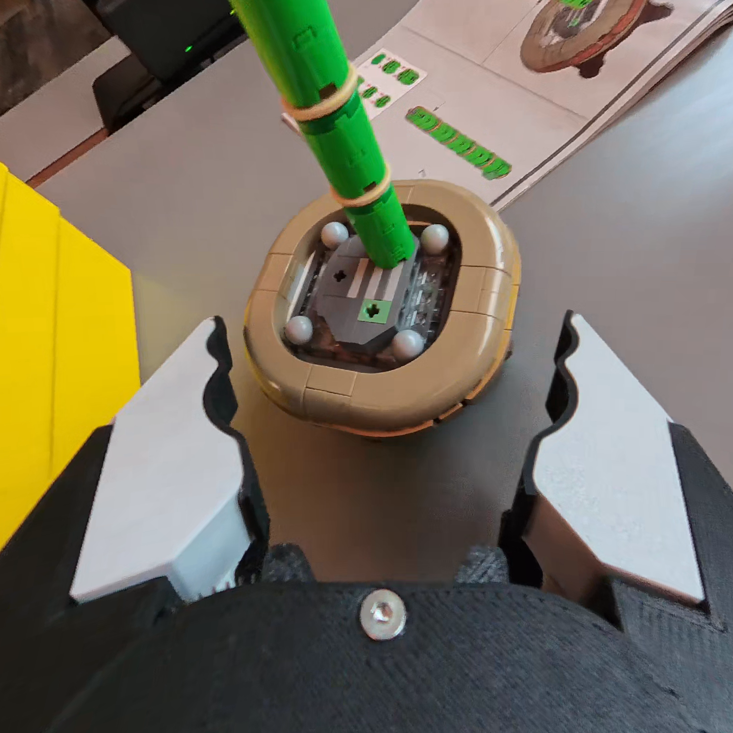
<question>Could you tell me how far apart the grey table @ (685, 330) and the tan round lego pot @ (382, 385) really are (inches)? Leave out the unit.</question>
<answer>4.7</answer>
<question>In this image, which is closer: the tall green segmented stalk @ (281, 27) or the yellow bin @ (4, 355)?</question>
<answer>tall green segmented stalk</answer>
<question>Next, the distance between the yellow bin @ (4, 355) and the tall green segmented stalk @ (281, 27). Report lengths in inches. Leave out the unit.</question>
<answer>6.2</answer>
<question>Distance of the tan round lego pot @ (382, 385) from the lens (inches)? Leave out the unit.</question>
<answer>4.6</answer>
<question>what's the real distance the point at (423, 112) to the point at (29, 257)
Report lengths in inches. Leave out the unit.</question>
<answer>8.5</answer>
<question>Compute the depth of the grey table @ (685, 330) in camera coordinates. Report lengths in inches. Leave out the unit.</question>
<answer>5.5</answer>
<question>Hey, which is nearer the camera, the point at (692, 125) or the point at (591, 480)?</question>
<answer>point at (591, 480)</answer>
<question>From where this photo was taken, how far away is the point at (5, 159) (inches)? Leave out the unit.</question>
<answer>15.4</answer>
